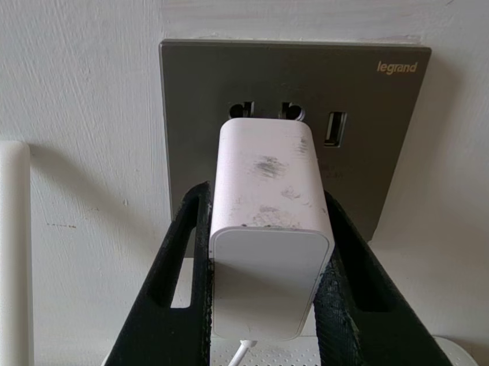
Need the adapter near x=268, y=226's length.
[A] 15.5 cm [B] 7.1 cm
Answer:
B
Let me know the depth of the adapter near x=268, y=226.
[A] 19.5 cm [B] 92.3 cm [C] 9.0 cm [D] 42.4 cm
Answer:
C
Estimate the adapter near x=268, y=226's real width, not how big it looks in the image.
[A] 5.3 cm [B] 3.0 cm
Answer:
B
How far does the dark grey wall socket near x=375, y=149 lie from the point of view of this shot?
[A] 13.9 cm [B] 6.7 cm
Answer:
A
